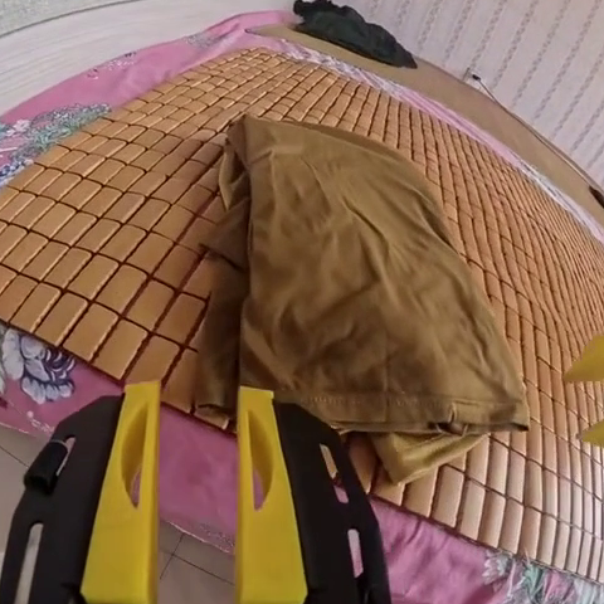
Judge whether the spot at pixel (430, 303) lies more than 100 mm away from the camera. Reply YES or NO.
YES
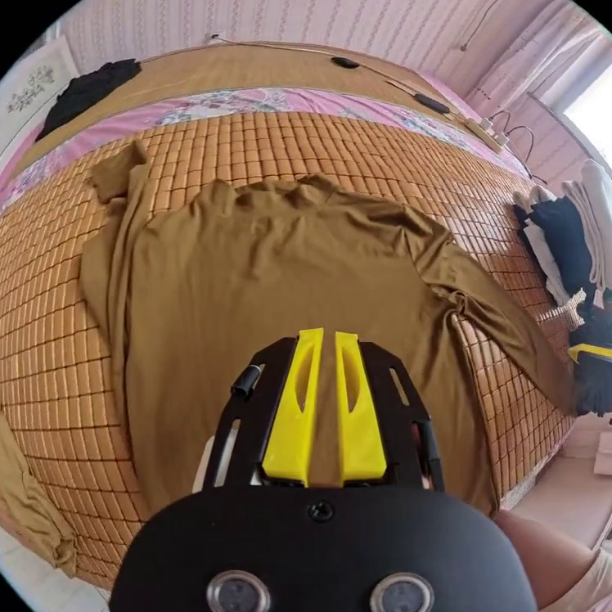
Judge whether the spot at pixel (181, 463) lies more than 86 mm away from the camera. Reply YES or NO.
YES
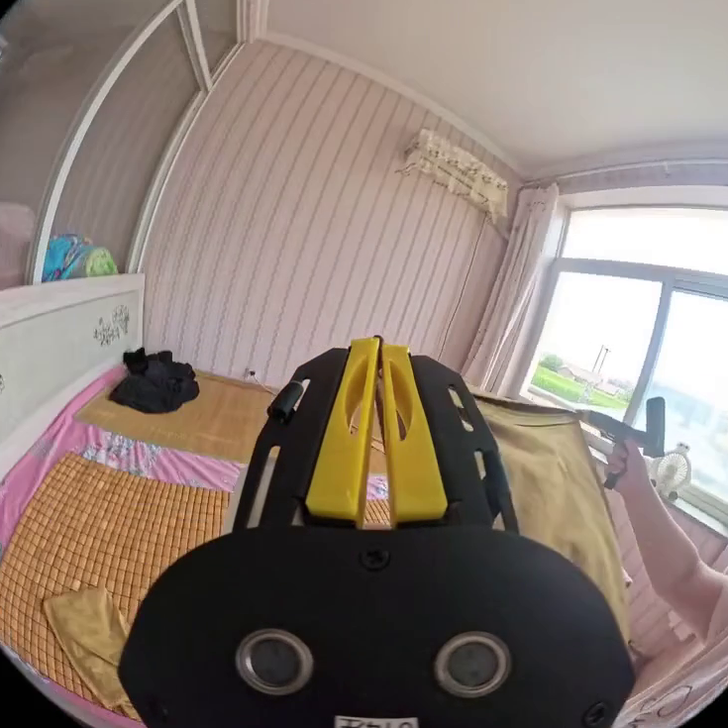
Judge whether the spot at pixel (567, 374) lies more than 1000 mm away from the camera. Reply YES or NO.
YES
